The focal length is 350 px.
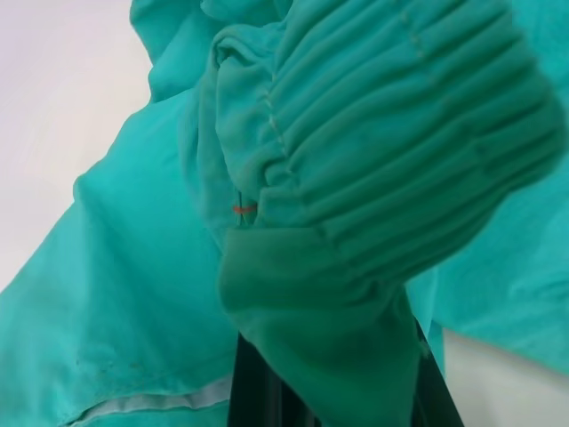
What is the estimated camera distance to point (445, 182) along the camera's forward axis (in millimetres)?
70

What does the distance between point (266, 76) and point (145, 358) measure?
92 mm

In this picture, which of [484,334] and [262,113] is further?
[484,334]

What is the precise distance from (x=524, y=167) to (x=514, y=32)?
0.090 ft

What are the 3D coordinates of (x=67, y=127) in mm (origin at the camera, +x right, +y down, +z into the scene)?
(-116, -47, 185)

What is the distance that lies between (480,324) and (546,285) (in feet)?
0.084

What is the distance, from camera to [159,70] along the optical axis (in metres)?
0.133

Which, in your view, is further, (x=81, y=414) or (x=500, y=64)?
(x=81, y=414)

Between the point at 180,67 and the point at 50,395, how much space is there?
12.6 centimetres

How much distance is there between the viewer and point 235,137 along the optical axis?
0.074 m

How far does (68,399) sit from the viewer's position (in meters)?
0.115

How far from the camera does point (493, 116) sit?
0.233 ft

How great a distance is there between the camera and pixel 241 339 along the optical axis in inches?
2.49

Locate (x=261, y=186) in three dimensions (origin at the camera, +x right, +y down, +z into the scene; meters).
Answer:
(-0.005, -0.006, 0.070)

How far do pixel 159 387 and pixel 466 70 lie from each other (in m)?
0.117

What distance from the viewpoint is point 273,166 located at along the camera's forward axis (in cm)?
6.8

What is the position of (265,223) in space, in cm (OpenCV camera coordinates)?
(-0.4, 0.2, 6.6)

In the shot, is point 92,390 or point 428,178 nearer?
point 428,178

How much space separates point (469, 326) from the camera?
12.8cm

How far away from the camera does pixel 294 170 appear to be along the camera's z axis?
0.066 m

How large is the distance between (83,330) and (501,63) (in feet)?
0.447
